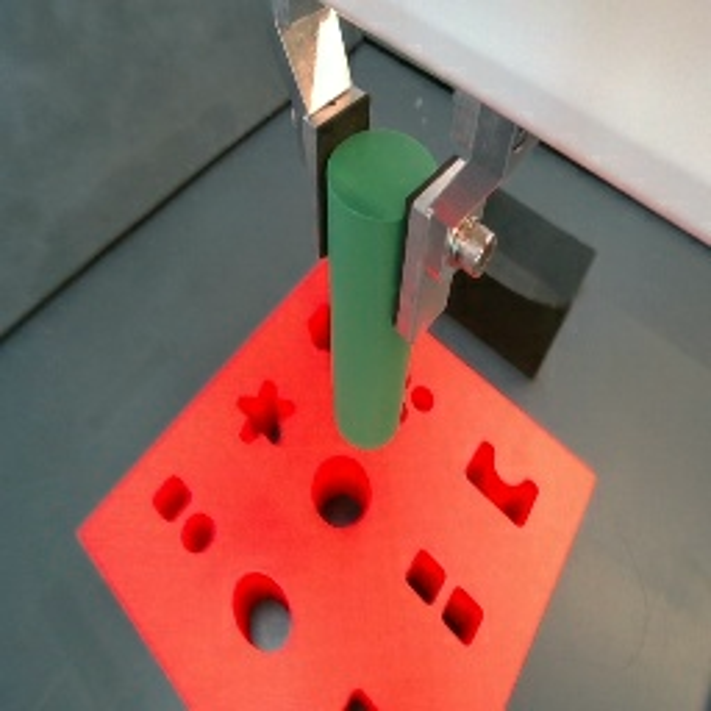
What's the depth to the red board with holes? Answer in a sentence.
The range from the camera to the red board with holes is 24.9 centimetres.
